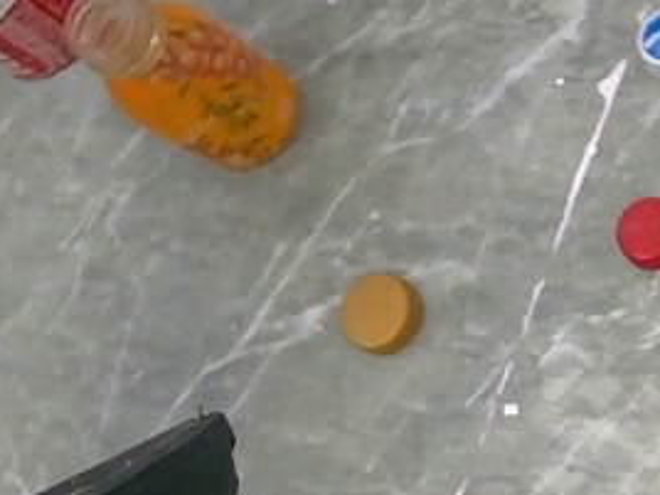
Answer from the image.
depth reading for the spot at x=92, y=299:
64 centimeters.
depth reading for the spot at x=306, y=427:
54 centimeters.
depth reading for the spot at x=217, y=112:
56 centimeters.
depth reading for the spot at x=634, y=368:
46 centimeters.
depth reading for the spot at x=284, y=75:
59 centimeters.
depth reading for the spot at x=121, y=8:
52 centimeters.
